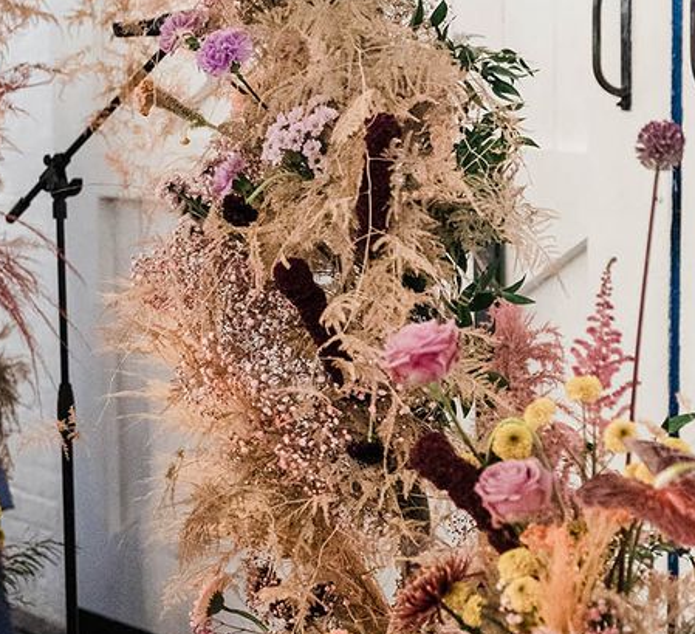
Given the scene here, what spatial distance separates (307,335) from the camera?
5.98ft

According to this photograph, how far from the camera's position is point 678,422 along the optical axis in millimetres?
1640

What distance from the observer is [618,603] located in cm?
143

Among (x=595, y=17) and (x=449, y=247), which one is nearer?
(x=449, y=247)

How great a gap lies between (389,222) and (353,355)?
148 millimetres

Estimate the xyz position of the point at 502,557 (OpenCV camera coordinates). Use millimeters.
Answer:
(137, 212, 1434)

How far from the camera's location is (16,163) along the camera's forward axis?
3859 mm

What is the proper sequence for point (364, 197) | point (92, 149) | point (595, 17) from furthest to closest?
point (92, 149)
point (595, 17)
point (364, 197)

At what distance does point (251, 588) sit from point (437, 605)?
0.44m

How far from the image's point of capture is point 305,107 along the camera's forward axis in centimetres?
176

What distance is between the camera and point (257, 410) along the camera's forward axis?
1.81m

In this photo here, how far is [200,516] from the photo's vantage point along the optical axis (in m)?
1.88

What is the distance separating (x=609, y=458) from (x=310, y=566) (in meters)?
0.43

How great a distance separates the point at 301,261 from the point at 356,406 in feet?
0.67

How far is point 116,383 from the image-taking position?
3556 millimetres

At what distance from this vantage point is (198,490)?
189 centimetres

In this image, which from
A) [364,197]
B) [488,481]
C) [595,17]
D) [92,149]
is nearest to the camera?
[488,481]

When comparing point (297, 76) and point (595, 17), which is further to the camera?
point (595, 17)

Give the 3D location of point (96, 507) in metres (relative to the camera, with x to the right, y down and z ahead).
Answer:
(-0.58, 0.44, 3.70)

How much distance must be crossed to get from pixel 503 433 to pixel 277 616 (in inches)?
23.4

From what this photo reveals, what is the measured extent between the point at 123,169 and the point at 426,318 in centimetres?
49

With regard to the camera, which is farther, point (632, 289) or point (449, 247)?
point (632, 289)

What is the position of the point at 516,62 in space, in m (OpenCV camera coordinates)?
(0.19, -0.29, 1.86)
